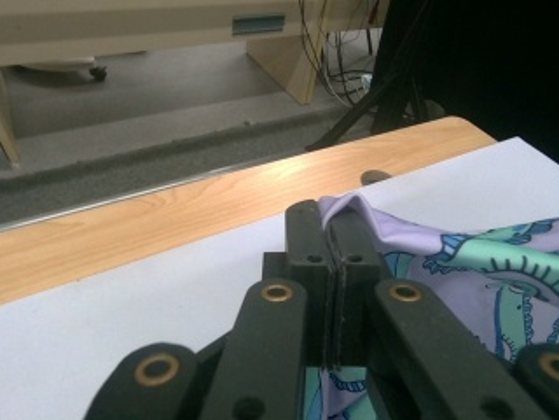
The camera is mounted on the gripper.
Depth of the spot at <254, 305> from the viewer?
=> around 0.069 m
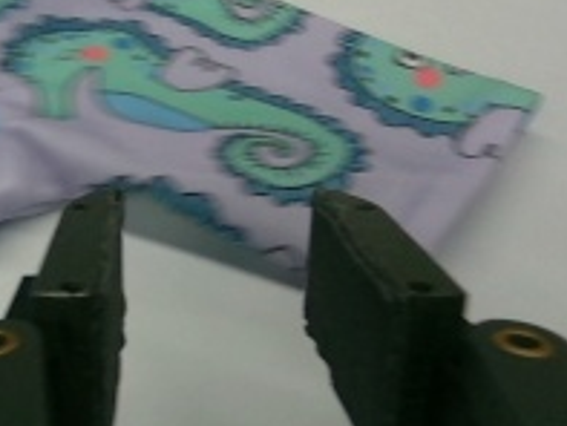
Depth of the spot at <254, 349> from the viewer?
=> around 0.149 m
